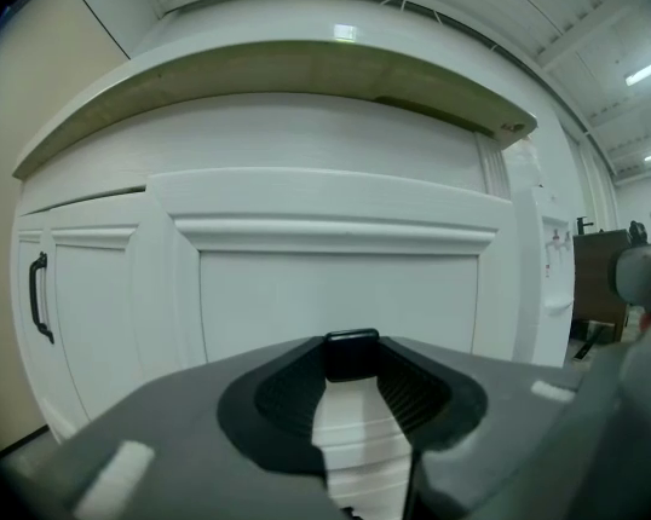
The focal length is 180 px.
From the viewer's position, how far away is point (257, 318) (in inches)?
5.02

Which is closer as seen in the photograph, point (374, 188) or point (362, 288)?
point (374, 188)

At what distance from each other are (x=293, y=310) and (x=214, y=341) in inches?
2.69

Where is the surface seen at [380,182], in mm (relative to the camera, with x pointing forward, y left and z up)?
(106, -34, 50)

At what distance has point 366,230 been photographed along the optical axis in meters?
0.11

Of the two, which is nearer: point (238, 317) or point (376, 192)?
point (376, 192)

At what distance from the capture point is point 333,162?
130 mm

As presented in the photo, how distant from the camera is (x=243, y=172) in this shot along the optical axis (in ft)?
0.37

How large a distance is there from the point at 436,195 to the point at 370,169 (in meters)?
0.06

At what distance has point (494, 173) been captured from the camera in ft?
0.46

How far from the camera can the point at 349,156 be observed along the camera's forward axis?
0.13 meters

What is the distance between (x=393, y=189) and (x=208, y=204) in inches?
5.01

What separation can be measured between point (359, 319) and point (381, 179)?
97 mm

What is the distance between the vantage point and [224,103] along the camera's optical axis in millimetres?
124

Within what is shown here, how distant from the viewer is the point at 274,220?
116 mm

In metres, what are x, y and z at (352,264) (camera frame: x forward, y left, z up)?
(0.125, -0.019, -0.003)
